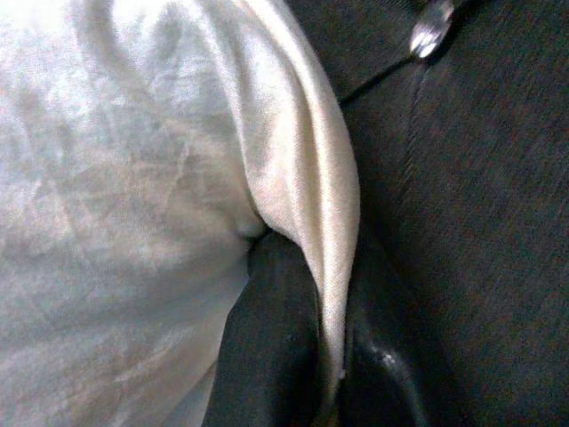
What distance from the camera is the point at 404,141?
0.101 metres

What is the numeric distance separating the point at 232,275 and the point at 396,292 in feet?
0.114

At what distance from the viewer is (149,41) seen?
0.072 metres

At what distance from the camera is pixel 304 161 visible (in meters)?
0.067

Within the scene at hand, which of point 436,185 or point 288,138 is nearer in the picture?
point 288,138

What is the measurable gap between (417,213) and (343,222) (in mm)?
42

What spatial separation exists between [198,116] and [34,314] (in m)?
0.047

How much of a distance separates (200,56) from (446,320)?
8.7 cm

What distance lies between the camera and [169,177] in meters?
0.070

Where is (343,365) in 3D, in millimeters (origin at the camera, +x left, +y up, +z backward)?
(-10, -26, -61)

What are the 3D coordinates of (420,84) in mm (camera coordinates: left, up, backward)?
(-36, 34, -98)

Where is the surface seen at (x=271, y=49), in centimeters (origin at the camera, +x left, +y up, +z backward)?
(0.3, 3.0, -6.9)

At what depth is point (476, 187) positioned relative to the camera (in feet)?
0.293

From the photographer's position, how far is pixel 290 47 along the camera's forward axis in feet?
0.225

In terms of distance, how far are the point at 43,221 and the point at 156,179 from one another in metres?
0.021

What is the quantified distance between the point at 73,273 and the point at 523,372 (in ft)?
0.327

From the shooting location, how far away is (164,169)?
7.0cm

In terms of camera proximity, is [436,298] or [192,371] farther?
[436,298]

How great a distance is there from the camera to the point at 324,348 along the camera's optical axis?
62 mm

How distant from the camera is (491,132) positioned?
8.8 centimetres

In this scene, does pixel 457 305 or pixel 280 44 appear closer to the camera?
pixel 280 44
